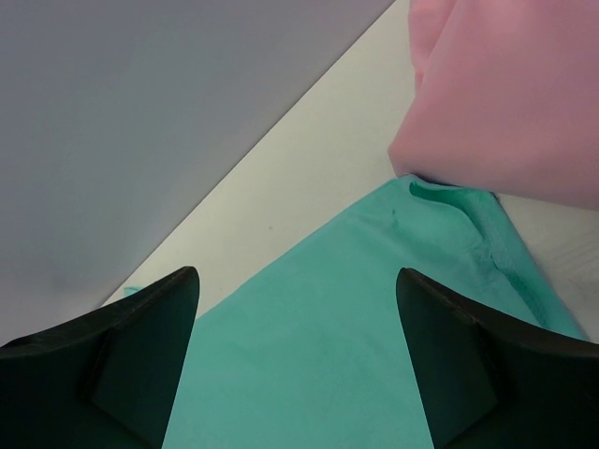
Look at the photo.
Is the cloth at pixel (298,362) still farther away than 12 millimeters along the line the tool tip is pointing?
yes
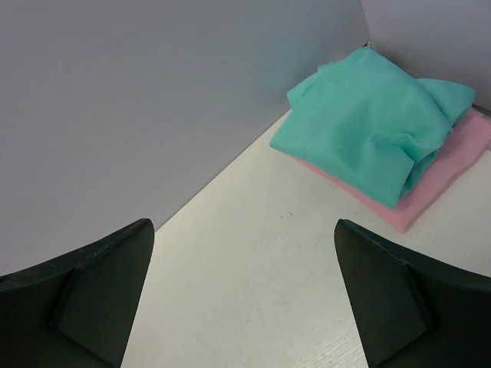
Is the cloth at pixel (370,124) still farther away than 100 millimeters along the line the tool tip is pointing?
yes
